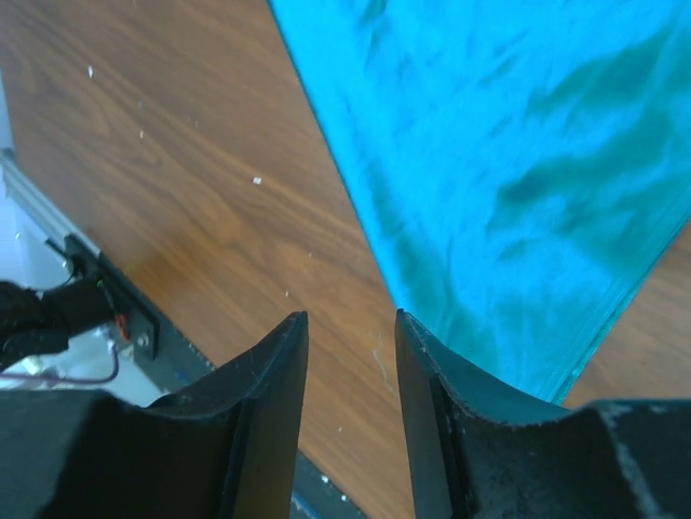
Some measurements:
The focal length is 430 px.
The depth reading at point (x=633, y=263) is 18.3 centimeters.
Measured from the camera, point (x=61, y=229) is 56.4 centimeters away.
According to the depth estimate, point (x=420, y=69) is 21.0 centimeters from the camera.
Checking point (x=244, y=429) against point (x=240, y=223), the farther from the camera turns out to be point (x=240, y=223).
